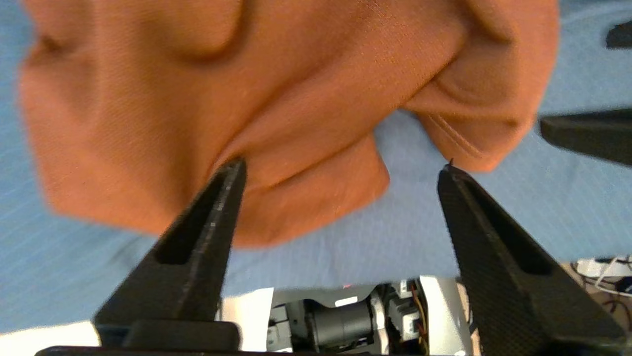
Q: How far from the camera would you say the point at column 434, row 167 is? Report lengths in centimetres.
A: 21 centimetres
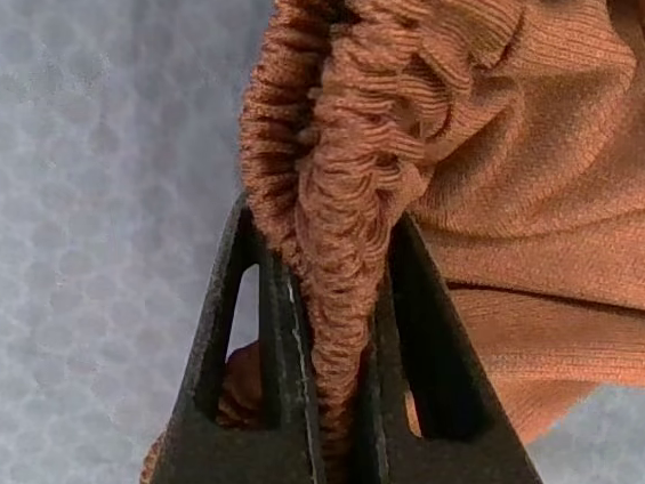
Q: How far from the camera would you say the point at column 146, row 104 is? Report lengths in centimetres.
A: 15 centimetres
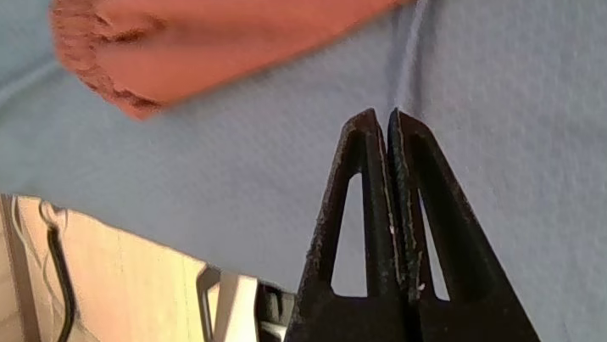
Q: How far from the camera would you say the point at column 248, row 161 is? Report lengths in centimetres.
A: 33 centimetres
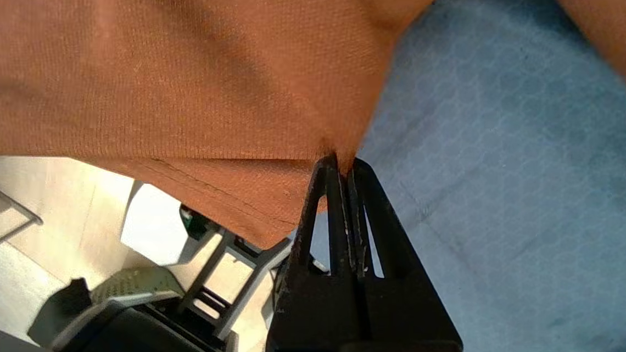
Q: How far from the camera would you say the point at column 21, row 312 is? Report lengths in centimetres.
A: 196 centimetres
